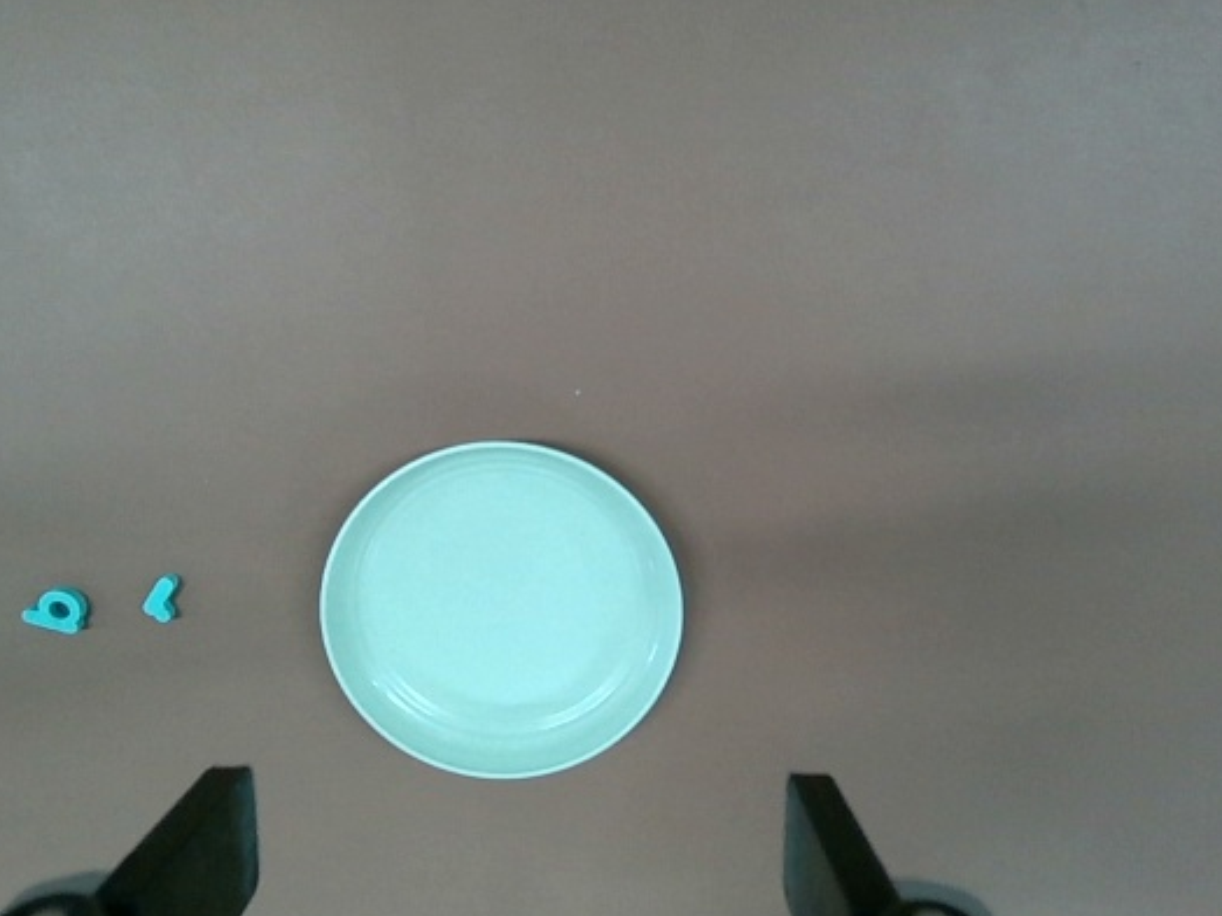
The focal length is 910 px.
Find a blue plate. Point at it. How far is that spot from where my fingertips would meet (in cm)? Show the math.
Where the fingertips would meet: at (529, 793), depth ≈ 16.4 cm
Blue plate: at (502, 595), depth ≈ 51.6 cm
Ahead = object depth - fingertip depth = 51.6 - 16.4 = 35.2 cm
Right of the fingertips ≈ -3.8 cm
Down from the fingertips ≈ 1.5 cm
Distance = √(ahead² + right² + down²) = √(35.2² + (-3.8)² + 1.5²) = 35.4 cm
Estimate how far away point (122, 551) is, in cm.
51.3
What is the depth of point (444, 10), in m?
0.449
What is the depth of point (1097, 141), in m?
0.464
